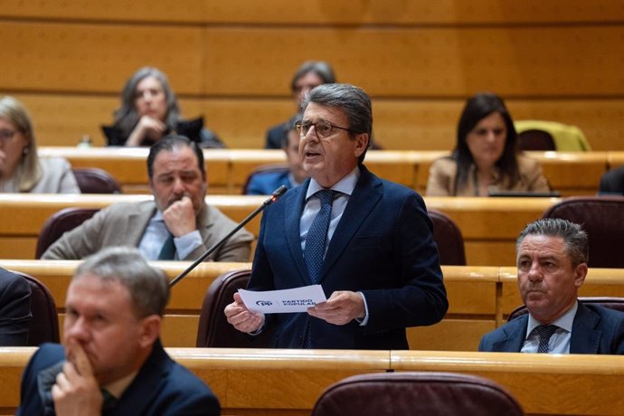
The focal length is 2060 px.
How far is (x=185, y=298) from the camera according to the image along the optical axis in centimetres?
640

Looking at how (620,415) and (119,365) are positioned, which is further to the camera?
(620,415)

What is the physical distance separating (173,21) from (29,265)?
7270 mm

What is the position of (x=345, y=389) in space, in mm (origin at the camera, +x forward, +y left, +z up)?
(3896, -62, -343)

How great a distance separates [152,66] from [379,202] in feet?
27.9

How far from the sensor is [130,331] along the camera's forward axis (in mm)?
3645

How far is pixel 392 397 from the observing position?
3.85 meters

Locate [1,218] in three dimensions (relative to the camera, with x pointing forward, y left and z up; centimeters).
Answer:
(798, 120, -4)

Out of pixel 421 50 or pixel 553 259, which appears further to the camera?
pixel 421 50

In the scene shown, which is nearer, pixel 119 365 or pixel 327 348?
pixel 119 365

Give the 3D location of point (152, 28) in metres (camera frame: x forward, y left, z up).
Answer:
(13.52, 1.05, 1.18)

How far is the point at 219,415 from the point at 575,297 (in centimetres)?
208

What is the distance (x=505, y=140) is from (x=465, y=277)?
322 centimetres

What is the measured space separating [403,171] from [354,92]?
4.58 meters

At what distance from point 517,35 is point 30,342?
808cm

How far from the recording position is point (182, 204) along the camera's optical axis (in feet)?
23.7

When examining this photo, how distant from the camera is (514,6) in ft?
43.3

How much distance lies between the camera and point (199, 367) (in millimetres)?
4520

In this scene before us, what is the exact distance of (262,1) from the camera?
13.5 meters

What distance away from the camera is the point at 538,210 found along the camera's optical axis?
7910 millimetres

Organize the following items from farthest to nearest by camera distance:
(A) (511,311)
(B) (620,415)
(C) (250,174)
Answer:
1. (C) (250,174)
2. (A) (511,311)
3. (B) (620,415)

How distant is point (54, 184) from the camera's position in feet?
28.9

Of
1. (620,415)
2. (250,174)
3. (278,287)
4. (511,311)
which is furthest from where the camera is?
(250,174)
